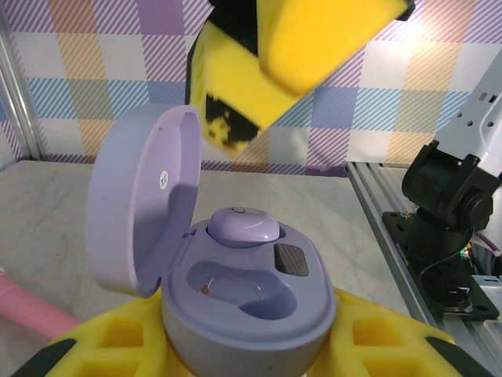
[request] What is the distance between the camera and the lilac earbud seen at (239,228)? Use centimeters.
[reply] roughly 8.4 cm
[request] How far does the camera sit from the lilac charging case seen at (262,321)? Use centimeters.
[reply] roughly 5.6 cm
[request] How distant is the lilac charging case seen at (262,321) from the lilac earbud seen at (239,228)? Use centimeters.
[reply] roughly 3.1 cm
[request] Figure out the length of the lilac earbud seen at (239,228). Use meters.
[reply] roughly 0.021 m
